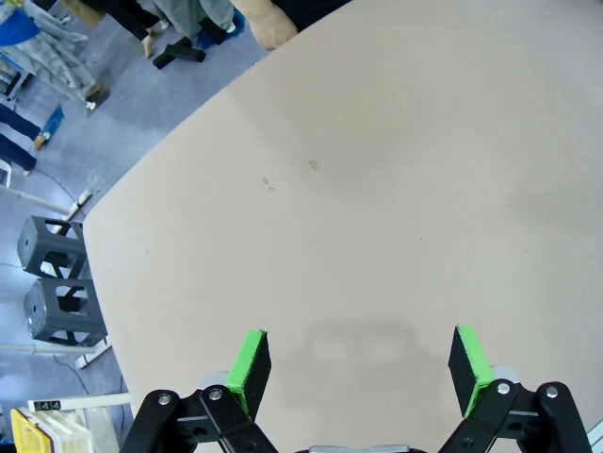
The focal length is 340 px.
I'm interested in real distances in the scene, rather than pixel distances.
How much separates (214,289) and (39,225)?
1687 mm

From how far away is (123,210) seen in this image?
1.495 ft

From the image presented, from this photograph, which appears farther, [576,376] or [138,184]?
[138,184]

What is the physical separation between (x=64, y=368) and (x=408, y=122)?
2330mm

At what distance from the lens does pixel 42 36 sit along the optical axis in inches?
58.17

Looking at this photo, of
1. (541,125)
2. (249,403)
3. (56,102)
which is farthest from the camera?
(56,102)

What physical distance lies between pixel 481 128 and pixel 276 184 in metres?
0.227

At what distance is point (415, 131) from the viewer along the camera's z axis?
32.6cm

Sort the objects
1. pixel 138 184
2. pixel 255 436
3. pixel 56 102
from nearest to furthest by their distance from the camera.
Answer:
1. pixel 255 436
2. pixel 138 184
3. pixel 56 102

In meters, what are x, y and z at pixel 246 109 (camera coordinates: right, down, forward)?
(-0.069, -0.152, 0.410)

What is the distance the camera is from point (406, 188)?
319mm

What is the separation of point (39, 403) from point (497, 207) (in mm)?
1593

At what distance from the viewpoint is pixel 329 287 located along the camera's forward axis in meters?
0.326

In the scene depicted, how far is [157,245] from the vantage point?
1.362 feet

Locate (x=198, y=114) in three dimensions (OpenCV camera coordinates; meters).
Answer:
(-0.142, -0.160, 0.440)

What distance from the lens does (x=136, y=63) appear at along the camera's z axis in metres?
2.039

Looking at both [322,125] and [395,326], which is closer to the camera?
[395,326]

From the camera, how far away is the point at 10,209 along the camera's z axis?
2384 mm

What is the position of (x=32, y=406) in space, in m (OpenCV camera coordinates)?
(-1.092, 0.717, 0.934)

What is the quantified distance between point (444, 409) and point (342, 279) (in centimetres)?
15.9

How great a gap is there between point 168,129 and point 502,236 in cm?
179.9

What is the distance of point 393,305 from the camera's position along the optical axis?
301mm
